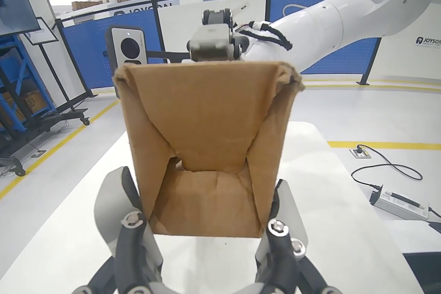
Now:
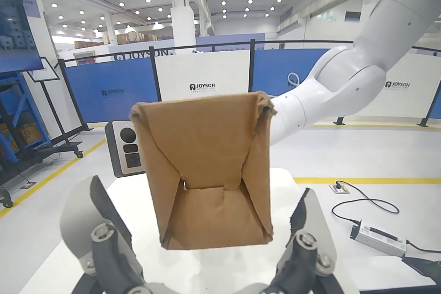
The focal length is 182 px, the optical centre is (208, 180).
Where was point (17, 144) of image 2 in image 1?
[23, 113]
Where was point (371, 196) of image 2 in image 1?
[394, 162]
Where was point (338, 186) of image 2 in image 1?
[359, 150]
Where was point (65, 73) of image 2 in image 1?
[63, 34]
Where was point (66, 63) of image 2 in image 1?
[64, 23]
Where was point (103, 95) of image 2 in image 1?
[104, 57]
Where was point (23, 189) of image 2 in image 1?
[33, 157]
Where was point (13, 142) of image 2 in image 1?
[18, 111]
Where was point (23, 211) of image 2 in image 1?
[35, 179]
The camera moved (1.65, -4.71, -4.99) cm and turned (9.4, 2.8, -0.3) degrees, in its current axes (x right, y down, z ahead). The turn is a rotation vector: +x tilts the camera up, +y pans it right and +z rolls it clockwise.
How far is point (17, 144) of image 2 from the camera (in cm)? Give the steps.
Same point in image 1: (23, 113)
Lens distortion: too large to triangulate
Depth by eye ~ 191.8 cm
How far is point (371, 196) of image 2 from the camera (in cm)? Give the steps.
Same point in image 1: (394, 162)
Lens distortion: too large to triangulate
Depth by eye ~ 136.0 cm
